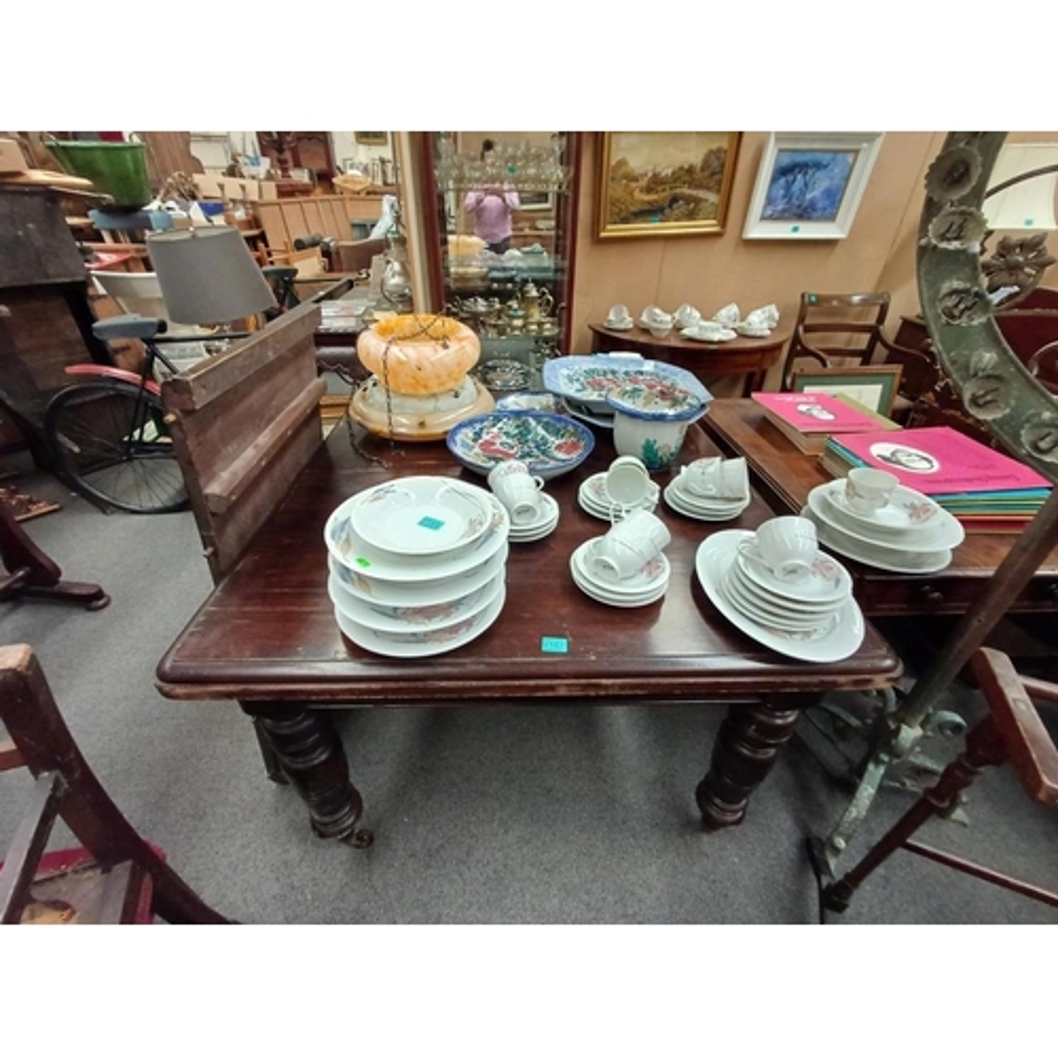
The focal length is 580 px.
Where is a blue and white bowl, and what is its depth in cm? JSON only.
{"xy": [521, 441], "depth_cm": 109.6}
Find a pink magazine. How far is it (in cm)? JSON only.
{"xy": [940, 462], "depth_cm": 104.1}
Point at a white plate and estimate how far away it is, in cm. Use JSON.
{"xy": [411, 563], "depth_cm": 71.5}
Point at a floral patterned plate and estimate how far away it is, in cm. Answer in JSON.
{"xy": [610, 377], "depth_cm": 126.1}
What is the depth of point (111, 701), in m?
1.41
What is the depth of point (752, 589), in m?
0.76
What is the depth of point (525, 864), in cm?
110.3
